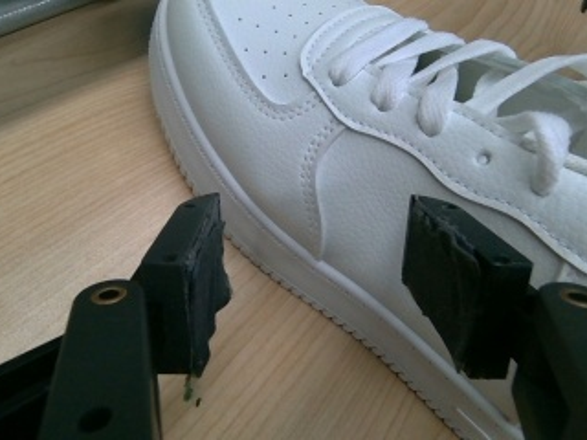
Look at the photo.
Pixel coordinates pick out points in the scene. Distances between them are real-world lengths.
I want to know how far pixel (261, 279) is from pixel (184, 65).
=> Looks like 8.7 cm.
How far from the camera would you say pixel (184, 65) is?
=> That's 14.2 cm.
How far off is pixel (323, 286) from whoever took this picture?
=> Approximately 14.8 cm.
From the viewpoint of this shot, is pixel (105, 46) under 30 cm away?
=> yes
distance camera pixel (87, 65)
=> 17.5 cm.
